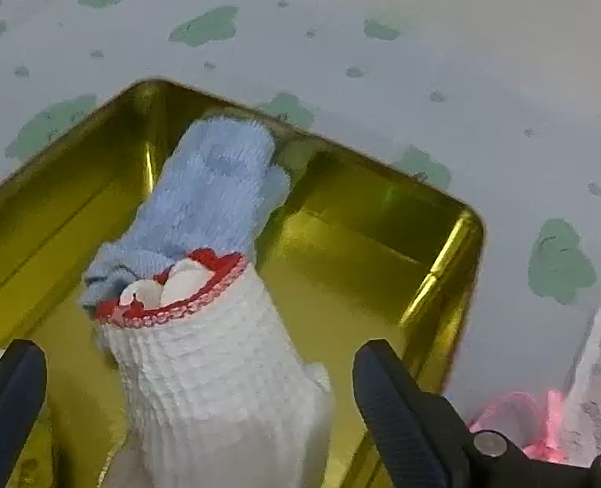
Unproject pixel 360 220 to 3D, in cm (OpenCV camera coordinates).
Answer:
(2.8, -1.1, 22.5)

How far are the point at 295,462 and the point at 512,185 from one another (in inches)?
8.94

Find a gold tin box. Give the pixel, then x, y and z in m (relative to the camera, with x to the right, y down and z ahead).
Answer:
(429,282), at (0.062, 0.018, 0.228)

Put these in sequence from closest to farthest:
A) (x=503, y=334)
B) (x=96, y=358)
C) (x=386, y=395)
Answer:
(x=386, y=395) < (x=96, y=358) < (x=503, y=334)

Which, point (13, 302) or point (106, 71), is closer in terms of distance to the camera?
point (13, 302)

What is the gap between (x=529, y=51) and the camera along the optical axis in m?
0.33

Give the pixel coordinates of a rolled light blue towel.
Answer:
(210, 188)

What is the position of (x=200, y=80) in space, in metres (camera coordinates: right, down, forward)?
(-0.067, -0.114, 0.321)

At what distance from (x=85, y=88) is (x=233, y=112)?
0.15 m

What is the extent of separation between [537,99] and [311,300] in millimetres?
265

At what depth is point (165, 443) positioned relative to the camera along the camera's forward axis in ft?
0.39

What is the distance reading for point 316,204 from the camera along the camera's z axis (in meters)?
0.23

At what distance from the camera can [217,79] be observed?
32.3 centimetres

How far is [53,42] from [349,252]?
0.988ft

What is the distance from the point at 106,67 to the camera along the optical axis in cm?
32.4

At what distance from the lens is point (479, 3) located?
326 mm

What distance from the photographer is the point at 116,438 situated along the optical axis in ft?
0.57

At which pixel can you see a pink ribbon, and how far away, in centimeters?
[515, 415], 19.5 centimeters

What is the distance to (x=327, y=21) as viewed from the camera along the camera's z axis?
388 millimetres

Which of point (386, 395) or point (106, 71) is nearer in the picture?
point (386, 395)
